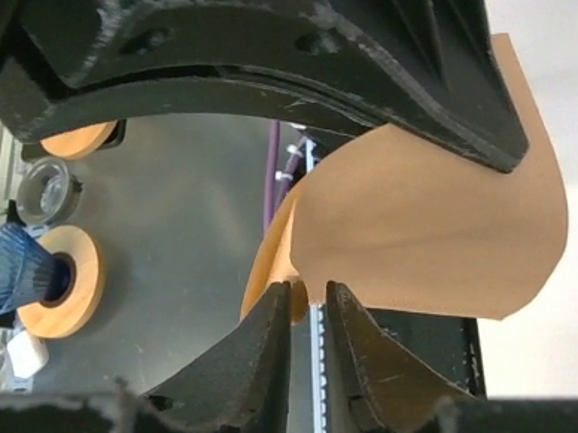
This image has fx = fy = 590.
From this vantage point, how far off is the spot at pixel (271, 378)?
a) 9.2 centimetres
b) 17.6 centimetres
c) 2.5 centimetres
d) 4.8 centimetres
a)

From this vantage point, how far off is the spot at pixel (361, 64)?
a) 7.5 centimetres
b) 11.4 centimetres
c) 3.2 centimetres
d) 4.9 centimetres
b)

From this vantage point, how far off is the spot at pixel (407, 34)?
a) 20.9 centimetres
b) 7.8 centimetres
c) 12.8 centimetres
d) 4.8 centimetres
c)

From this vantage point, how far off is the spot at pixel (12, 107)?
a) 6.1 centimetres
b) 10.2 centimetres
b)

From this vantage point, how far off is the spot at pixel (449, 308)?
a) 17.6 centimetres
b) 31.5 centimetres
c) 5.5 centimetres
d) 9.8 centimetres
a)

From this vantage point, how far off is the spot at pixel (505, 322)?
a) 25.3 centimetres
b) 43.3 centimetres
b)

